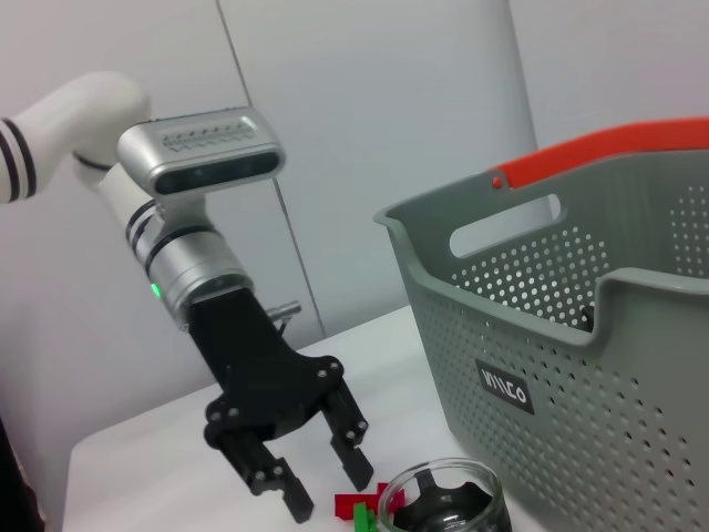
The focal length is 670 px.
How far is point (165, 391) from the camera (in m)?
0.850
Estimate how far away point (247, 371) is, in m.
0.436
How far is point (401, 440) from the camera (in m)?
0.579
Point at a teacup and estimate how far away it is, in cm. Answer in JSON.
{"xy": [443, 513], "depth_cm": 43.1}
